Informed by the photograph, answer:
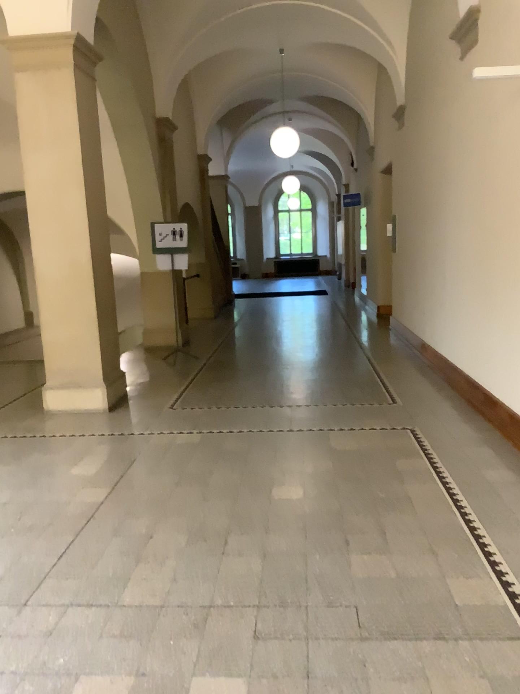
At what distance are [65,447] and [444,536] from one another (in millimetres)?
2837

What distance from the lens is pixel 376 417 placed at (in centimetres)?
472

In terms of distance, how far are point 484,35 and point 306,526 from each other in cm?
382

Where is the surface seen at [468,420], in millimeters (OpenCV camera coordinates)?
(1639, 631, 4535)

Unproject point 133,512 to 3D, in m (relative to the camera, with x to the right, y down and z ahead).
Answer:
(-0.71, 0.97, 3.27)

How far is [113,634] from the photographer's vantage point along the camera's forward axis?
224 cm

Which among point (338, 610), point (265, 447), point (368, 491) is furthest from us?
point (265, 447)

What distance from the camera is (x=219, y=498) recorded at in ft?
11.2

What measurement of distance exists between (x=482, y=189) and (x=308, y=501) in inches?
116

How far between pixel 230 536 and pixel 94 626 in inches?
33.0

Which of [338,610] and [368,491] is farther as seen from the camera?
[368,491]

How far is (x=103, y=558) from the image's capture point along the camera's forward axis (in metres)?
2.79

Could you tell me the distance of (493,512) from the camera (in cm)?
304

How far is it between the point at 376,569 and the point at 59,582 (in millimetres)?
1422

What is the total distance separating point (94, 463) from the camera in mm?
4035

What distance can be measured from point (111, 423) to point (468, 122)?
3979 millimetres

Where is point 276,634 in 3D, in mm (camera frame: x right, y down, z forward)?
(66, 1117, 2199)

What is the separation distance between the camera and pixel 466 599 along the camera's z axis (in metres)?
2.37

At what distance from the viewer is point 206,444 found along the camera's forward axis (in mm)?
4363

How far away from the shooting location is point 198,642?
217 cm

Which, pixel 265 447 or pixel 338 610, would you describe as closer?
pixel 338 610

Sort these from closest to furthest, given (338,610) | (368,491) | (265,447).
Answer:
(338,610), (368,491), (265,447)
